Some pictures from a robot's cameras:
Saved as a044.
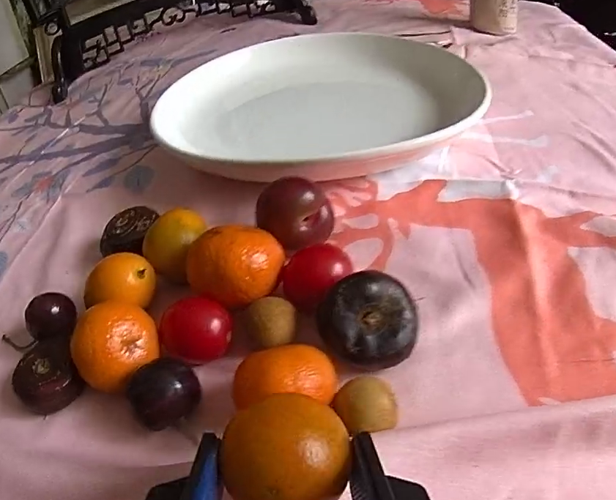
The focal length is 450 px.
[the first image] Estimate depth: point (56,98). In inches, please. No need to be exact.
22 inches

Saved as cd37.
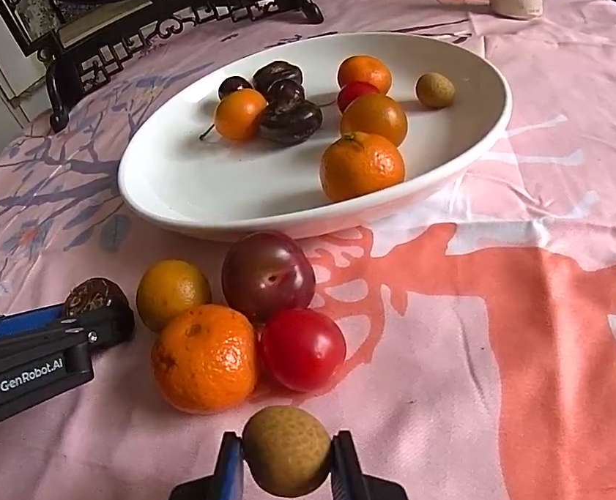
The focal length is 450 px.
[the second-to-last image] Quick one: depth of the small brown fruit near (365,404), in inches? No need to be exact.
6 inches

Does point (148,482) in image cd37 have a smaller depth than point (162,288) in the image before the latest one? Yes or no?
Yes

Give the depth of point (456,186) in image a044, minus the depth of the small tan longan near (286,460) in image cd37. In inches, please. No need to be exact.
6 inches

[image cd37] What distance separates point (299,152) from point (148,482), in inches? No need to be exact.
8 inches

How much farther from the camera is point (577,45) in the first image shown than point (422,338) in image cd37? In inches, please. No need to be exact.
11 inches

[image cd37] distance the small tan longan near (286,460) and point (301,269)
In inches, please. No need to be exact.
4 inches

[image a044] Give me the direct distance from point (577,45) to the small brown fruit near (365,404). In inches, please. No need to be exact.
22 inches

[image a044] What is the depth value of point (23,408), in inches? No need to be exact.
7 inches

